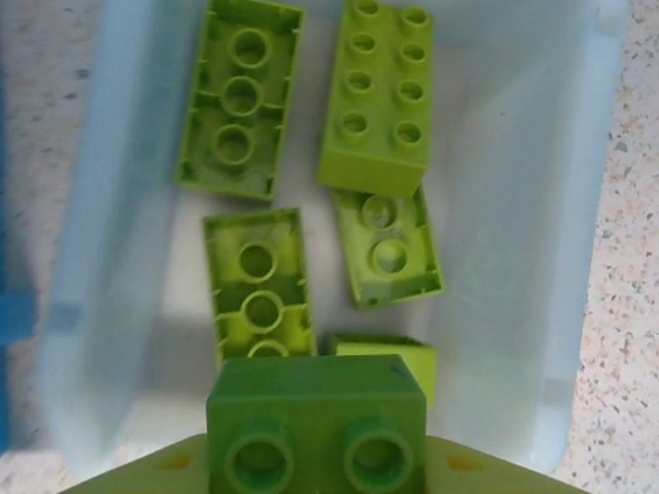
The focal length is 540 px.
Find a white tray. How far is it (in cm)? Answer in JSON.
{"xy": [533, 11], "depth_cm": 14.4}
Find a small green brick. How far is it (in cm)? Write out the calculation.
Location: (248, 44)
Endpoints: (193, 88), (289, 104)
Span in the image = √((289 - 193)² + (104 - 88)²) = 97 px
Actual span ≈ 3.1 cm
Distance from the camera = focal length × actual span / span in the image = 540 × 3.1 / 97 = 17.3 cm
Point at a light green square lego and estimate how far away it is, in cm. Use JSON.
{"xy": [421, 358], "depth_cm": 16.6}
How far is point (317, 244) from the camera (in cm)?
19.5
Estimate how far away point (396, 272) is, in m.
0.18
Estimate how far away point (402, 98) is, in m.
0.16
